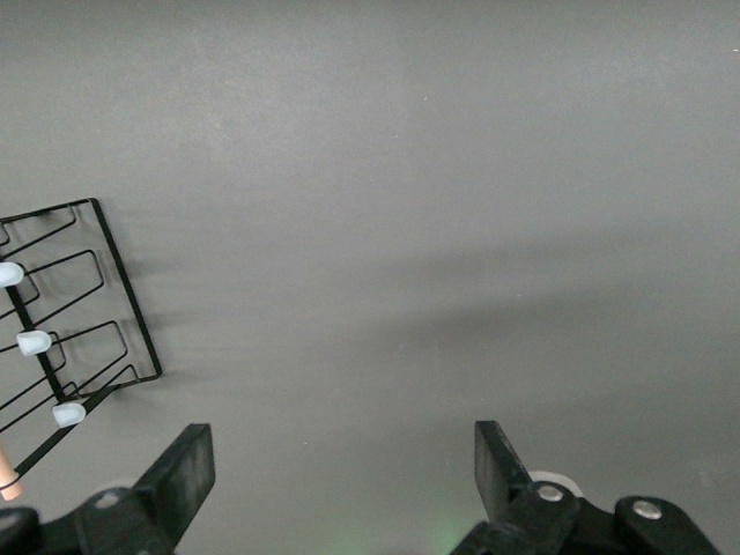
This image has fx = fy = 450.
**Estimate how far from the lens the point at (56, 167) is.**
Approx. 49.2 cm

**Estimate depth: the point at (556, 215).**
Approx. 52.9 cm

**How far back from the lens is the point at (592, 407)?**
Approx. 59.4 cm

